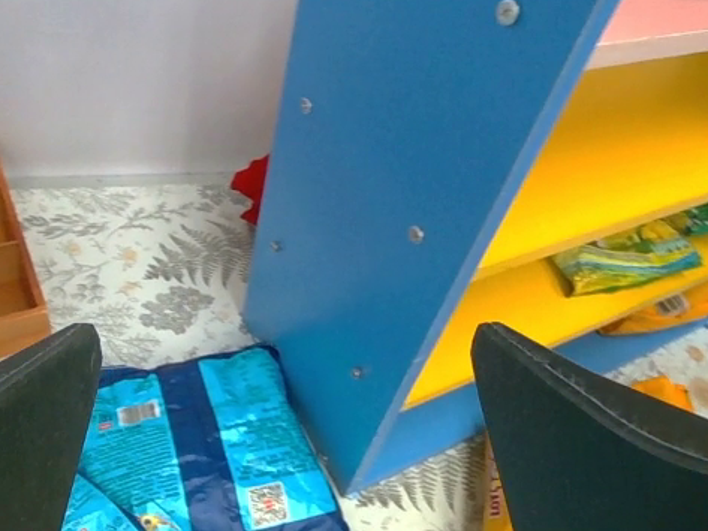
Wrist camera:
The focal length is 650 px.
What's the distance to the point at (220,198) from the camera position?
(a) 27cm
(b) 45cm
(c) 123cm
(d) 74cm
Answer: (d)
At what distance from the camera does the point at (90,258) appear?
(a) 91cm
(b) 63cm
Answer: (b)
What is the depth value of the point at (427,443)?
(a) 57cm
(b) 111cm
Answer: (a)
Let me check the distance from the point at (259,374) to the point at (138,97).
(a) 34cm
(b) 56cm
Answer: (a)
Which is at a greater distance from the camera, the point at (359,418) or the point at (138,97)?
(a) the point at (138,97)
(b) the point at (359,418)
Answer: (a)
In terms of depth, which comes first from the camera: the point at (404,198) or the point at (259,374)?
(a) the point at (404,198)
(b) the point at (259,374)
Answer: (a)
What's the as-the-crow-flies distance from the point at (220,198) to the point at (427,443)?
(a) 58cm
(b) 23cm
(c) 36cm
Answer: (c)
